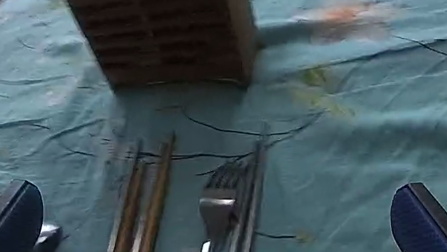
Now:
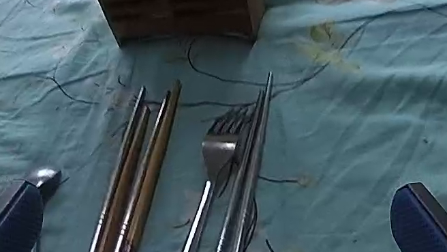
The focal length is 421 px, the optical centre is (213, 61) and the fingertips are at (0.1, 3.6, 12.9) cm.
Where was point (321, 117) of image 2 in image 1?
[318, 169]
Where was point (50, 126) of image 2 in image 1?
[48, 178]
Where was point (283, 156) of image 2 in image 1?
[280, 210]
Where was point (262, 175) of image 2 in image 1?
[260, 230]
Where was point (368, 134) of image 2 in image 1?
[364, 185]
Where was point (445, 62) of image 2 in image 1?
[441, 104]
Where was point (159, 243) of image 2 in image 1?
out of view
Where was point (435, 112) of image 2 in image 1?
[431, 158]
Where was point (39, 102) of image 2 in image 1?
[36, 152]
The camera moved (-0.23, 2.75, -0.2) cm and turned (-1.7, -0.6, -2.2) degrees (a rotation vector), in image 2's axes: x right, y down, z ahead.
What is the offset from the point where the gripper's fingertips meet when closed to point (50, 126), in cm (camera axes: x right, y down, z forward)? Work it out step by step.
Same point in image 1: (48, 178)
Lens distortion: too large to triangulate
Depth ≈ 31.4 cm
Right of the camera ≈ -13.0 cm
Down from the camera ≈ 5.2 cm
Offset = (right, down, depth) - fingertips = (-13.0, 5.2, 31.4) - (0.1, 3.6, 12.9) = (-13.1, 1.6, 18.5) cm
Would closing now pinch that exact spot? no
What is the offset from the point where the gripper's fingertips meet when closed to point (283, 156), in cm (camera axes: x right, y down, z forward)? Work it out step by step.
Same point in image 1: (280, 210)
Lens distortion: too large to triangulate
Depth ≈ 24.3 cm
Right of the camera = (x - centre x) * depth / focal length = (283 - 213) * 24.3 / 421 = 4.0 cm
Down from the camera = (y - centre y) * depth / focal length = (156 - 61) * 24.3 / 421 = 5.5 cm
Offset = (right, down, depth) - fingertips = (4.0, 5.5, 24.3) - (0.1, 3.6, 12.9) = (3.9, 1.9, 11.4) cm
Would closing now pinch that exact spot? no
